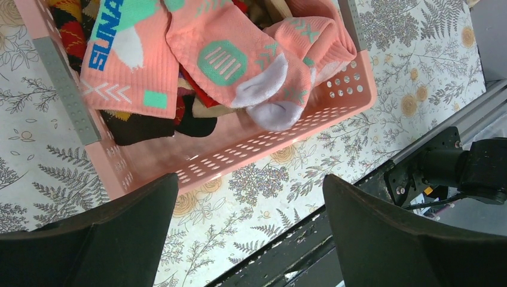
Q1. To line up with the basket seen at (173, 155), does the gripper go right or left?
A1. left

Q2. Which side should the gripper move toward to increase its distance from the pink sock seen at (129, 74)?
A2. right

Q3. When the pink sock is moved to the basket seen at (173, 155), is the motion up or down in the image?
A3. down

